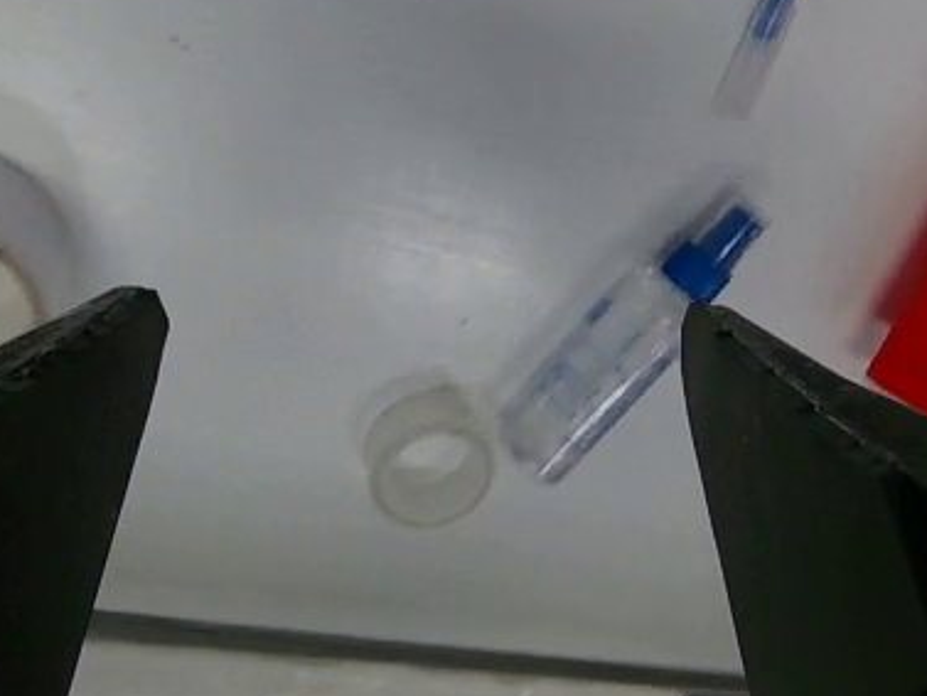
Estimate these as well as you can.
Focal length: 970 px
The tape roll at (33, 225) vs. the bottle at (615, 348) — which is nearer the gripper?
the tape roll
